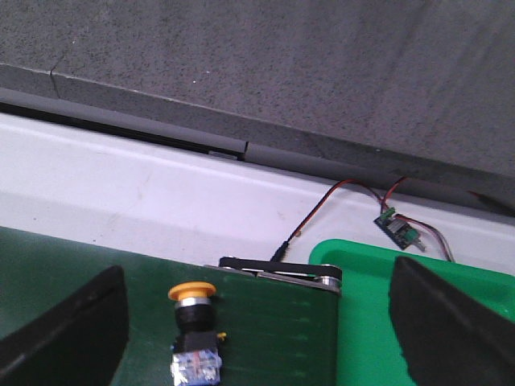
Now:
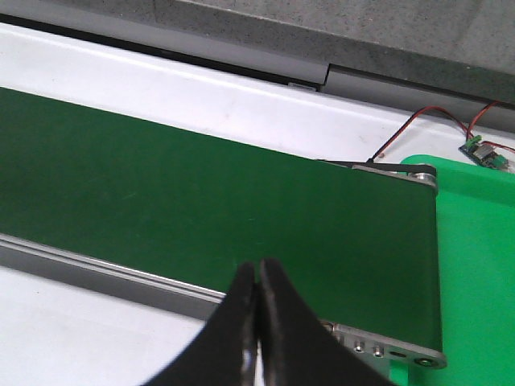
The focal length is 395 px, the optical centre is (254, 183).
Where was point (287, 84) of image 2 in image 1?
[208, 153]
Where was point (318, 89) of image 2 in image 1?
[239, 157]
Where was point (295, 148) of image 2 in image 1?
[212, 231]
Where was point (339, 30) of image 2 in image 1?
[252, 111]
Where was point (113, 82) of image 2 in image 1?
[15, 161]
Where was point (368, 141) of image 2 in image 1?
[287, 217]
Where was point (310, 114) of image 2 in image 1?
[229, 189]
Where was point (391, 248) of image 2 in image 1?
[290, 374]
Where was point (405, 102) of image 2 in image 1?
[326, 171]
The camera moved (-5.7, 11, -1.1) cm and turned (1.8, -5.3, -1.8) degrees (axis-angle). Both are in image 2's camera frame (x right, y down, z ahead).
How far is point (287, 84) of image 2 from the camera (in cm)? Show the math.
In image 1: (208, 153)
Lens distortion: small
Without the rotation = (208, 153) rotated by (-1.8, 5.3, 1.8) degrees = (246, 165)
Parallax in y = 165 - 84 = 81 px
Pixels from centre = 165 - 183 = -18 px
Depth = (focal length * move down - pixels from centre * move ahead) / parallax = (395 * 11 - (-18) * (-1.1)) / 81 = (4345 - 19.8) / 81 = 4325.2 / 81 = 53.4 cm
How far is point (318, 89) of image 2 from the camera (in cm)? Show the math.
In image 1: (239, 157)
Lens distortion: small
Without the rotation = (239, 157) rotated by (-1.8, 5.3, 1.8) degrees = (276, 170)
Parallax in y = 170 - 89 = 81 px
Pixels from centre = 170 - 183 = -13 px
Depth = (focal length * move down - pixels from centre * move ahead) / parallax = (395 * 11 - (-13) * (-1.1)) / 81 = (4345 - 14.3) / 81 = 4330.7 / 81 = 53.5 cm
